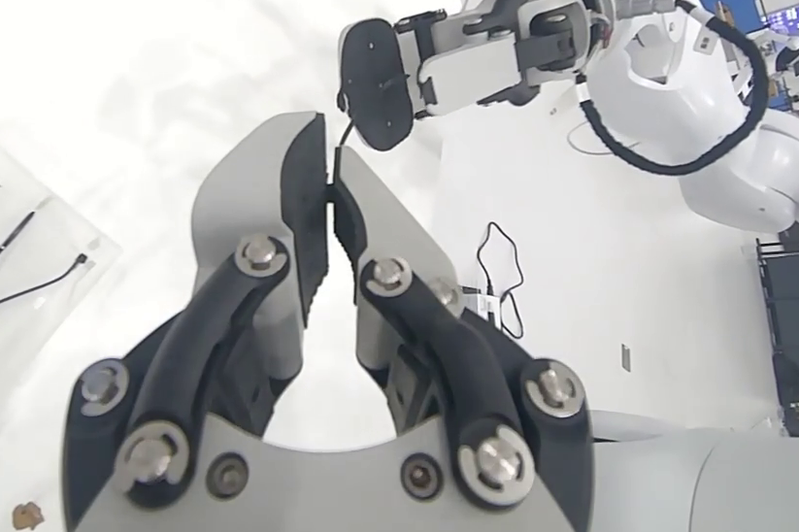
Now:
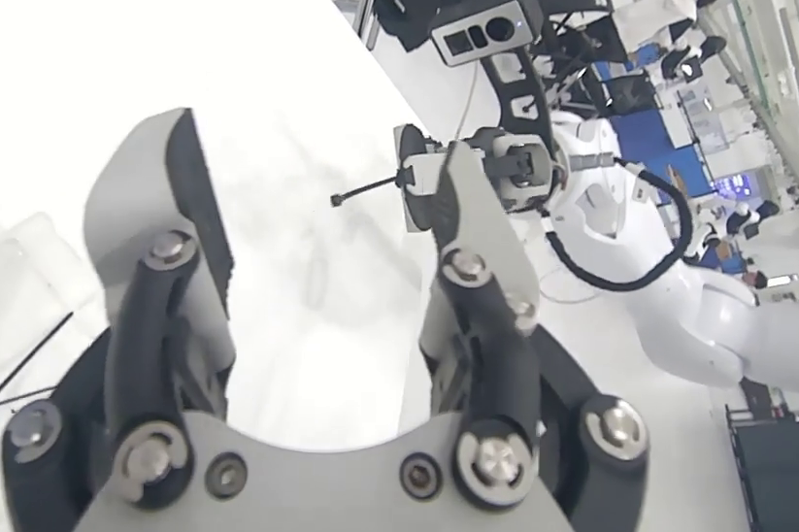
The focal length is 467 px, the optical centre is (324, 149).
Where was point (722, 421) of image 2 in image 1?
[753, 255]
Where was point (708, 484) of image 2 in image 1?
[734, 312]
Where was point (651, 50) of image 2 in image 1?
out of view
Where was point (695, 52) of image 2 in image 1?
out of view
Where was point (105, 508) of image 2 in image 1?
on the gripper
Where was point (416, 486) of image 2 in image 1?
on the gripper
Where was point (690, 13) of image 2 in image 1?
out of view
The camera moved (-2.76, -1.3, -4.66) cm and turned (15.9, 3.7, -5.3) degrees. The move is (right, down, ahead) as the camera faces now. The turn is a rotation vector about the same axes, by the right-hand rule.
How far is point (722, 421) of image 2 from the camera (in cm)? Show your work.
In image 1: (753, 255)
Lens distortion: too large to triangulate
Depth: about 501.6 cm
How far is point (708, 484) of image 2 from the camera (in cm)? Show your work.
In image 1: (734, 312)
Lens distortion: too large to triangulate
Depth: about 400.7 cm
